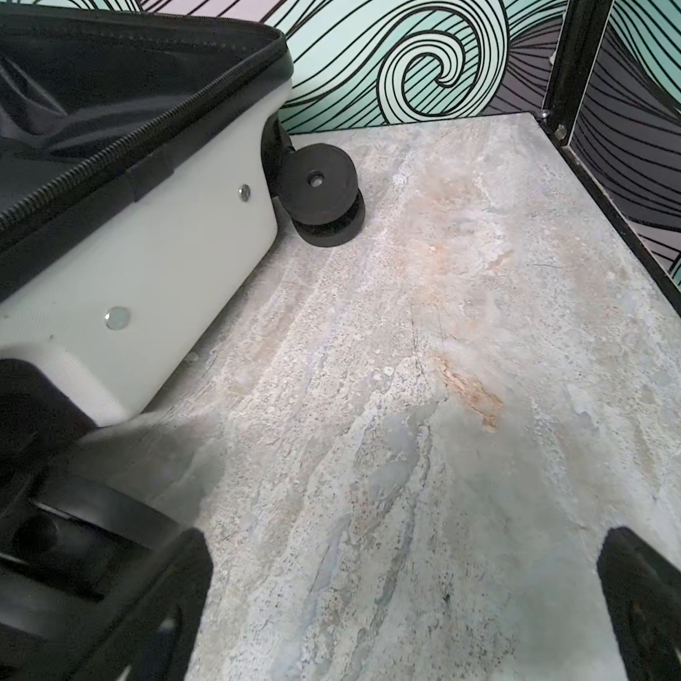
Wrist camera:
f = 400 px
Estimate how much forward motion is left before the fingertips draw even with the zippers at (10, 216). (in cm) 6.8 centimetres
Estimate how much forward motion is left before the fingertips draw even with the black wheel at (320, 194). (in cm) 22.1 centimetres
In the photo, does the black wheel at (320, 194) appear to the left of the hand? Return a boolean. true
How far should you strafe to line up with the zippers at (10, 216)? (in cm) 12.9 centimetres left
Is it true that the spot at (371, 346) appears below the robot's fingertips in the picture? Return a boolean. false
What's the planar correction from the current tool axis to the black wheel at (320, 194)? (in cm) 5.5 centimetres left and 4.2 centimetres up
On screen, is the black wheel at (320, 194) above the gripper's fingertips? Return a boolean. true
